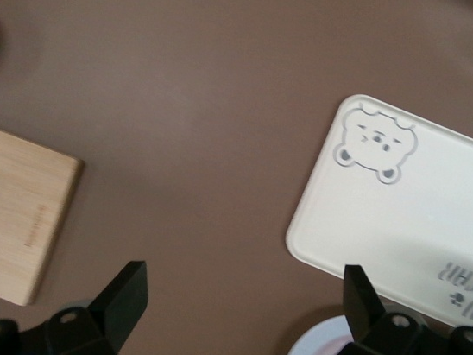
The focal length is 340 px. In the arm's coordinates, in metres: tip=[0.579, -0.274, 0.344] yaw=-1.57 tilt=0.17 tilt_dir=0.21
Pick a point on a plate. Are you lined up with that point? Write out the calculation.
Plate: at (320, 344)
Going straight down, the gripper lands at: (269, 214)
Gap right in the image ≈ 0.071 m
Gap up in the image ≈ -0.182 m
Image right, in the arm's axes = (cos(yaw), sin(yaw)) = (cos(-1.57), sin(-1.57)) = (0.001, -1.000)
Image up, in the arm's axes = (-sin(yaw), cos(yaw)) = (1.000, 0.001)
Move = gap right × image right + gap up × image up = 0.071 × (0.001, -1.000) + (-0.182) × (1.000, 0.001) = (-0.182, -0.071) m
Goal = tip + move = (0.579, -0.274) + (-0.182, -0.071) = (0.397, -0.345) m
Length of the move = √((-0.182)² + (-0.071)²) = 0.195 m
Lined up (within 0.02 m)? 0.195 ≥ 0.02, so no
